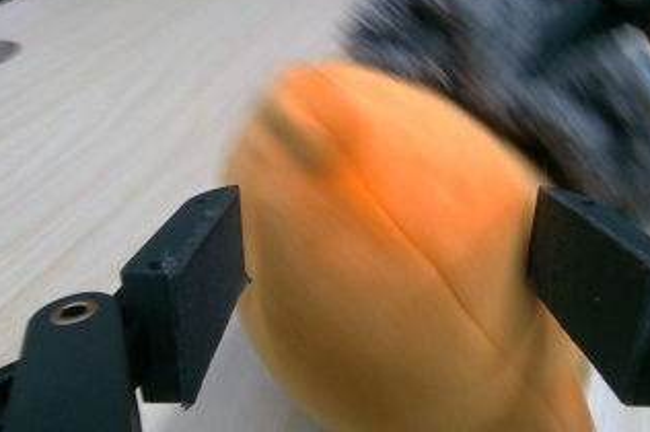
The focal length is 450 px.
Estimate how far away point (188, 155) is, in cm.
26.5
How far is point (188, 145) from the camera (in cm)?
27.3
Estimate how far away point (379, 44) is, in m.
0.125
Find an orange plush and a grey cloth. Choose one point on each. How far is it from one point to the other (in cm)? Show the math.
Orange plush: at (406, 336), depth ≈ 10.2 cm
Grey cloth: at (449, 23), depth ≈ 11.8 cm
Gap in the image plane ≈ 7.9 cm
Depth gap = 11.8 - 10.2 = 1.6 cm
Straight-line distance = √(gap in the image plane² + depth gap²) = √(7.9² + 1.6²) = 8.1 cm
